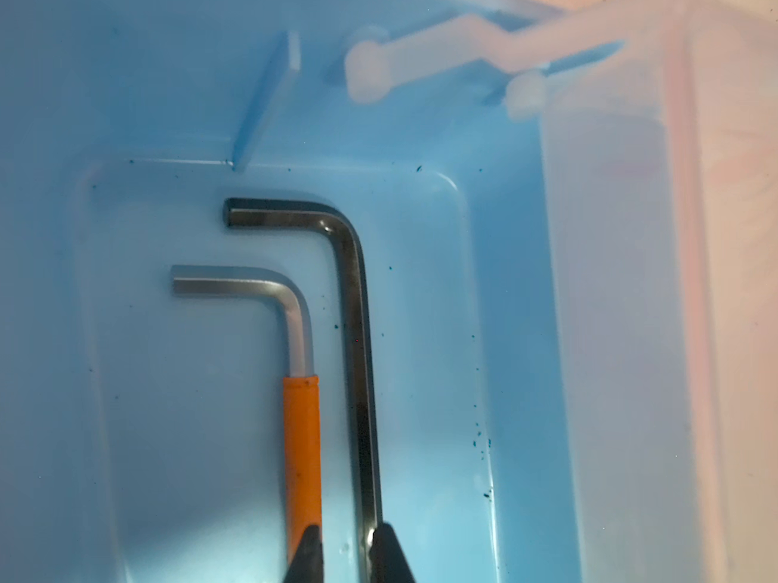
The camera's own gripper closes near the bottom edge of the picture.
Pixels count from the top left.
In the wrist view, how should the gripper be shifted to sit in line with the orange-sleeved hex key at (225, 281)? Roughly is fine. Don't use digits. Left thirty-four millimetres, up forty-five millimetres
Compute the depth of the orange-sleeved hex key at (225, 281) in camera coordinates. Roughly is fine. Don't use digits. One hundred twenty-one millimetres
